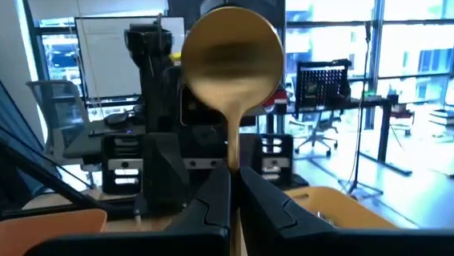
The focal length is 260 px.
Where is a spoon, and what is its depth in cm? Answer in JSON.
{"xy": [231, 50], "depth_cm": 10.6}
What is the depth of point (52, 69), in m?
2.900
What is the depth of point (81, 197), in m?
0.570
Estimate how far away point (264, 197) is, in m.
0.075
